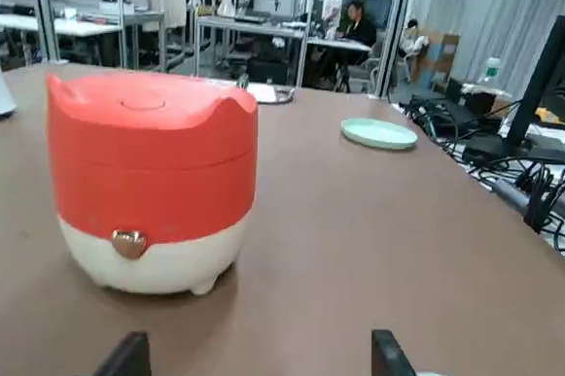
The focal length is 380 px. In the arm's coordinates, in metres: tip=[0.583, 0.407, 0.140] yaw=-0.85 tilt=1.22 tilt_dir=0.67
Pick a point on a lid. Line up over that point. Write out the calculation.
Lid: pixel (125, 120)
Going straight down, the gripper lands: below the picture
Error right in the picture: about -0.104 m
Error up in the picture: about 0.136 m
Picture right, in the arm's axes = (cos(yaw), sin(yaw)) = (cos(-0.85), sin(-0.85)) = (0.660, -0.751)
Picture up, in the arm's axes = (-sin(yaw), cos(yaw)) = (0.751, 0.660)
Move = error right * picture right + error up * picture up = -0.104 * (0.660, -0.751) + 0.136 * (0.751, 0.660) = (0.033, 0.168) m
Goal = tip + move = (0.583, 0.407) + (0.033, 0.168) = (0.616, 0.575) m
Distance to move = sqrt(0.033^2 + 0.168^2) = 0.171 m
Lined up to begin with (within 0.02 m)? 0.171 >= 0.02, so no
